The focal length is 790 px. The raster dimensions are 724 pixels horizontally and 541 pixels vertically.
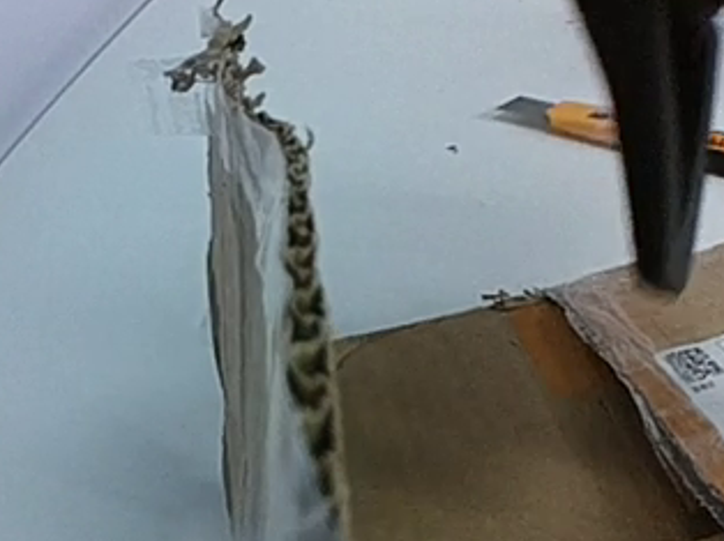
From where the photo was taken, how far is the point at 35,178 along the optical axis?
1.856 feet

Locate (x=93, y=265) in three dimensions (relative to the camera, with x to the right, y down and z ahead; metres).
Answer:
(-0.171, -0.005, 0.483)

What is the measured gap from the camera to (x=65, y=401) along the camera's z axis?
1.356ft

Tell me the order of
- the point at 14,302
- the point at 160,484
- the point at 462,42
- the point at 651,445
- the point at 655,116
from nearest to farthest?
the point at 655,116
the point at 651,445
the point at 160,484
the point at 14,302
the point at 462,42

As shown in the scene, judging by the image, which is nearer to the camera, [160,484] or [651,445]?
[651,445]

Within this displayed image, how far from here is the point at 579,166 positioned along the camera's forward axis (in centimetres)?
45.9

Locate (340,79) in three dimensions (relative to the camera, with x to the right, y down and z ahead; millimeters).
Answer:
(-14, -140, 567)

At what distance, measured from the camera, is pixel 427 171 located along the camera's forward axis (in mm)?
482

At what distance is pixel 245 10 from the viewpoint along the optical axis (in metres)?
0.676

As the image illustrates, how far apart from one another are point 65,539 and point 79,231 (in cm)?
23.1

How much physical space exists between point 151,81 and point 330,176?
0.727 ft

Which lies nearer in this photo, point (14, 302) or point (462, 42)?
point (14, 302)

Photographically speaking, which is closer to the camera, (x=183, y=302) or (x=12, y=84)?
(x=183, y=302)

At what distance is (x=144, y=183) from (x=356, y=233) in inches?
6.73

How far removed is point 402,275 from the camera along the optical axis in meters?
0.426

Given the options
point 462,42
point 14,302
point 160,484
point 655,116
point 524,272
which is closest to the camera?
point 655,116

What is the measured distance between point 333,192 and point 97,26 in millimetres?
386

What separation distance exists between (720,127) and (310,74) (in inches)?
11.60

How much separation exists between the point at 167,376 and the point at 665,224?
0.322 metres

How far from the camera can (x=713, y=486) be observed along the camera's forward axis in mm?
191

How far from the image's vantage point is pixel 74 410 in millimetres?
407

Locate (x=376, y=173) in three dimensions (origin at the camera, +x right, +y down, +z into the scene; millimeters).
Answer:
(10, -60, 487)

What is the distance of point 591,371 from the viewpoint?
0.249 metres
